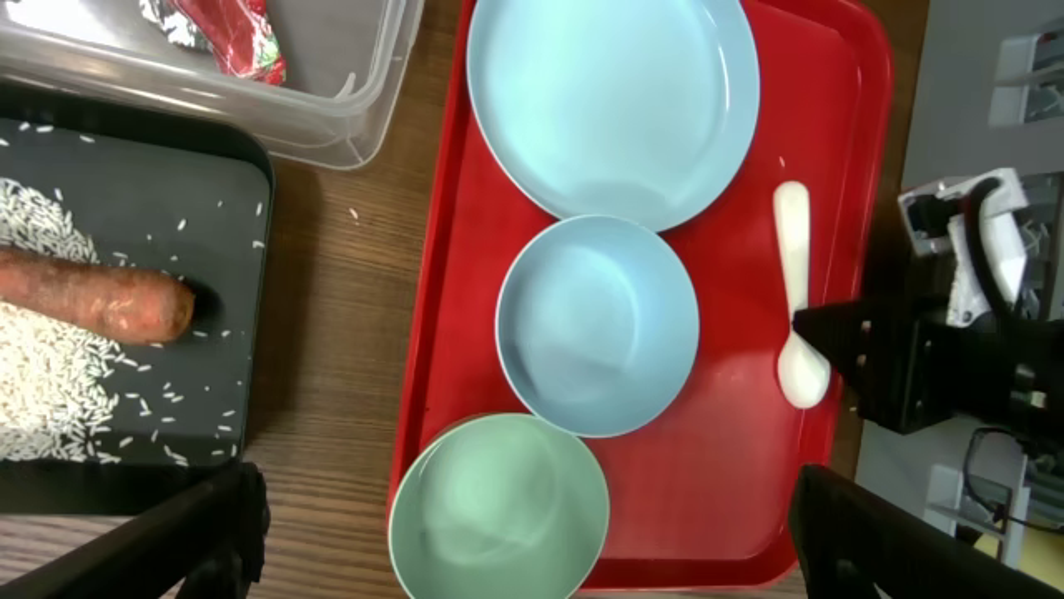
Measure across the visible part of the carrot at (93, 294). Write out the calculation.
Physical size: about 2.8 cm
Edges: (88, 328), (98, 267)
Size in the image = sqrt((98 - 88)^2 + (328 - 267)^2) = 62 px
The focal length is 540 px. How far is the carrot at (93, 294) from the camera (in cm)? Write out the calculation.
Distance from the camera = focal length * physical size / size in the image = 540 * 2.8 / 62 = 24.4 cm
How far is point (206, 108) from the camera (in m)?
0.266
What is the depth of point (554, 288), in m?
0.322
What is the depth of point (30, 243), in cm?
25.9
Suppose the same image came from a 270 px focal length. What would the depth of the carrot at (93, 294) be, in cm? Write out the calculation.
Distance from the camera = focal length * physical size / size in the image = 270 * 2.8 / 62 = 12.2 cm
